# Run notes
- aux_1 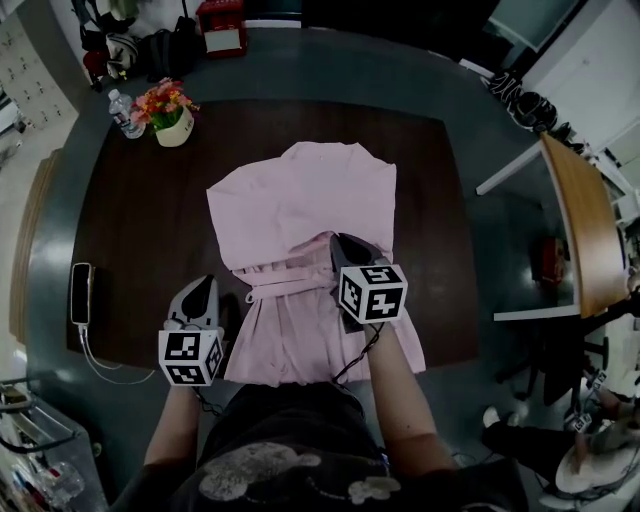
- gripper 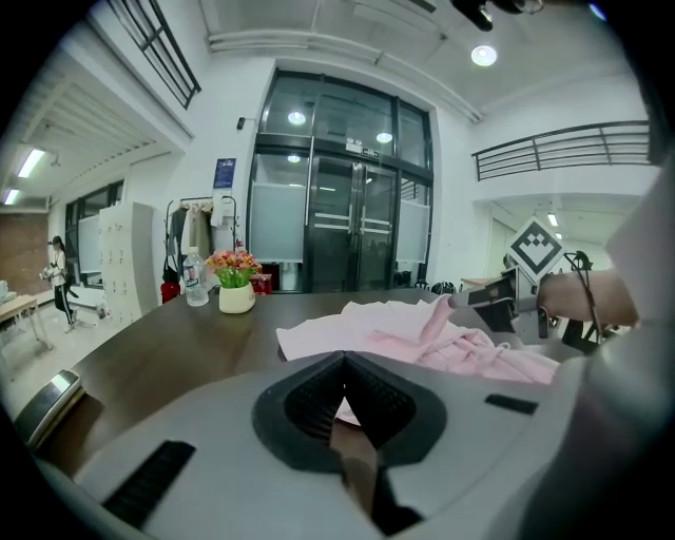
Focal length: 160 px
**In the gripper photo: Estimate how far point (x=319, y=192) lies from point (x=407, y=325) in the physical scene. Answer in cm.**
About 254 cm apart.

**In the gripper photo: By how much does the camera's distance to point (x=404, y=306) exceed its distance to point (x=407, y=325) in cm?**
Close to 13 cm.

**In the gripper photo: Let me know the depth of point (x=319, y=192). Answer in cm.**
It's roughly 243 cm from the lens.

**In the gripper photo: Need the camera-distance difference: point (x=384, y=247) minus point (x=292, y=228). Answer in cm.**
Looks like 46 cm.

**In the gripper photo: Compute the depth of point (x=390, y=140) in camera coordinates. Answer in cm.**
The depth is 262 cm.

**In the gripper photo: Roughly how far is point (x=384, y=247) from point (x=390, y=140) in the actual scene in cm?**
224 cm

